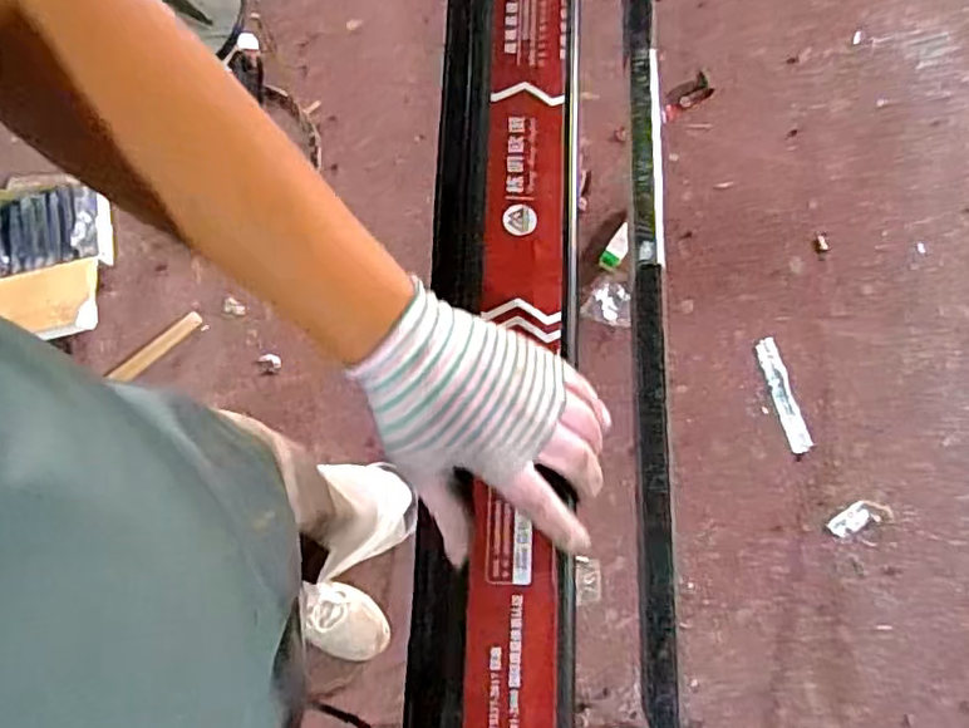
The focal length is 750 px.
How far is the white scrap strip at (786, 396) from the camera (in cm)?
145.0
